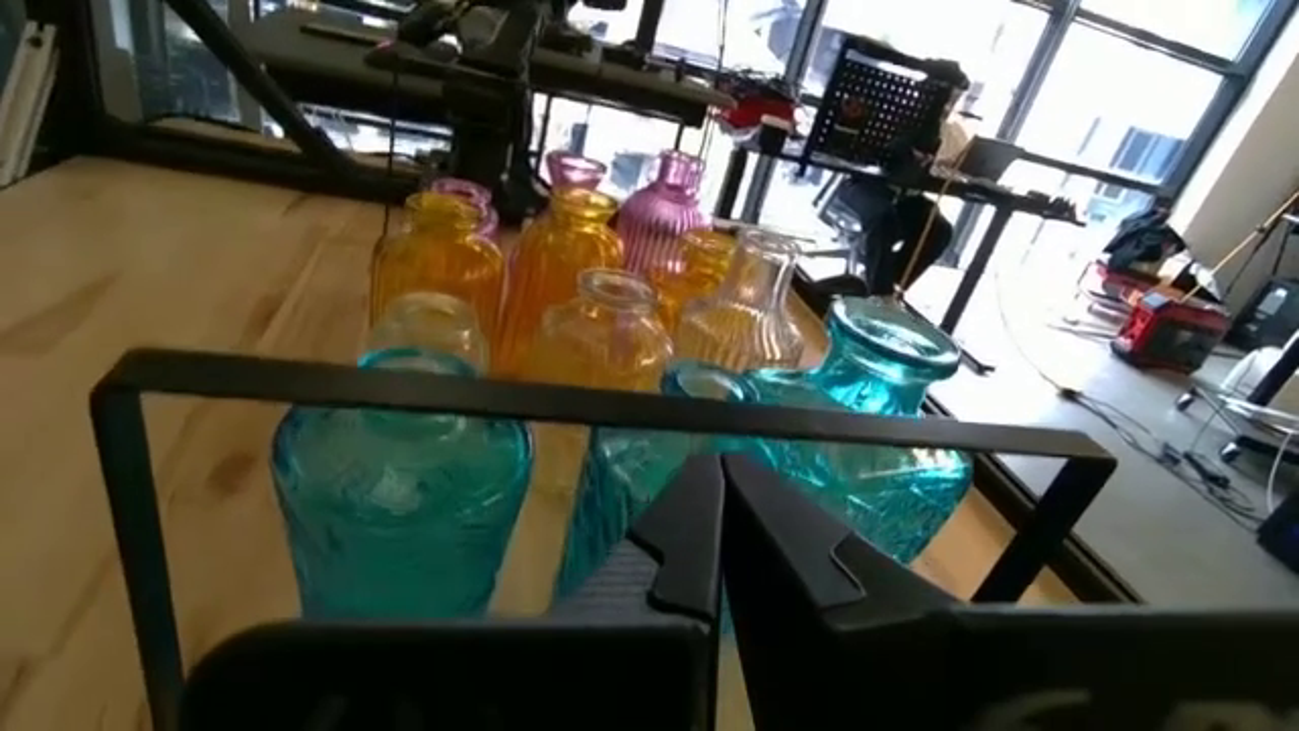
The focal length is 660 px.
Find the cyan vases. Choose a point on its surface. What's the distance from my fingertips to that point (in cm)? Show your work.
Where the fingertips would meet: pixel (725, 480), depth ≈ 10.9 cm
Cyan vases: pixel (406, 488), depth ≈ 18.1 cm
Forward = object depth − fingertip depth = 18.1 − 10.9 = 7.2 cm
Right of the fingertips ≈ -8.0 cm
Down from the fingertips ≈ 1.5 cm
Total distance = √(forward² + right² + down²) = √(7.2² + (-8.0)² + 1.5²) = 10.9 cm
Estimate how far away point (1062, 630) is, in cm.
3.5
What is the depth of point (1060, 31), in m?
3.879
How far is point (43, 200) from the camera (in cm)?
51.7
